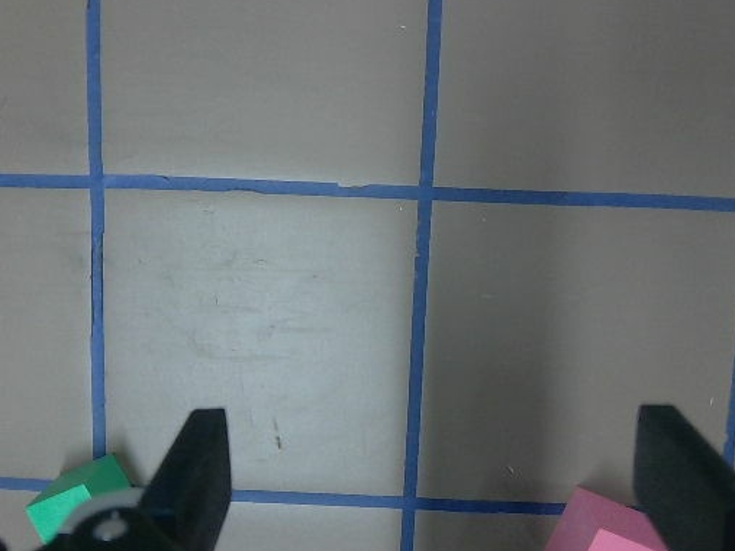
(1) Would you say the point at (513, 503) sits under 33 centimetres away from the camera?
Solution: No.
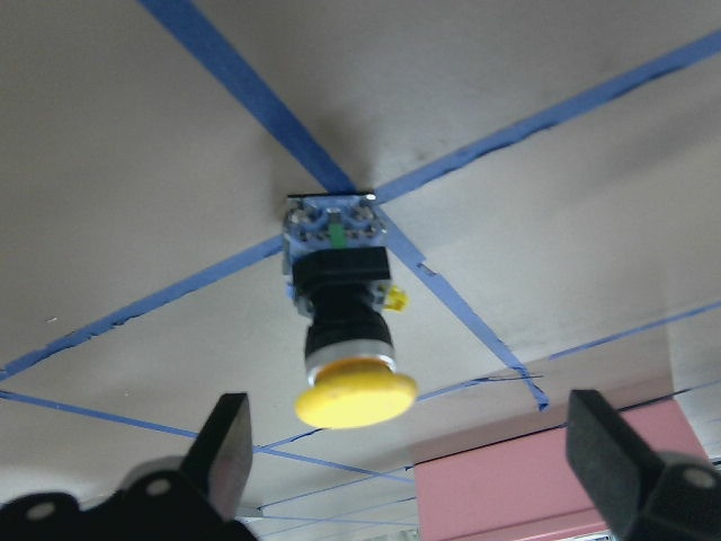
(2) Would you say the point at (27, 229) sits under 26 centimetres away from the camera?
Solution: Yes.
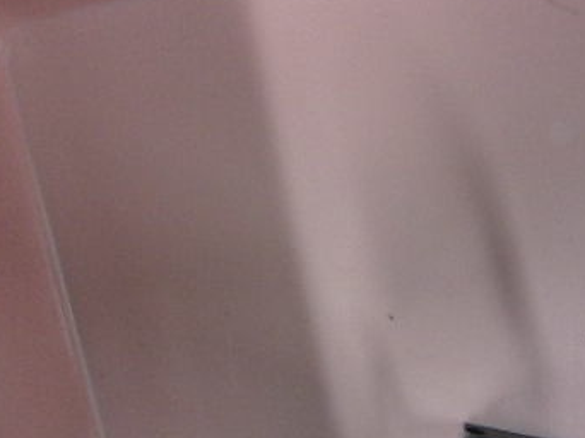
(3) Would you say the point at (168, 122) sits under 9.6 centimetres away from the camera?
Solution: No.
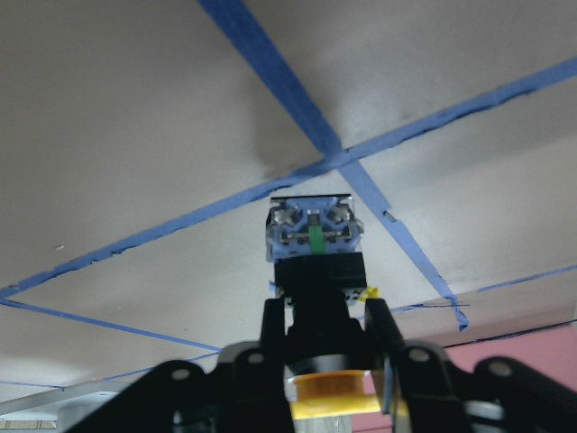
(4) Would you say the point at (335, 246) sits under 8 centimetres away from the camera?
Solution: No.
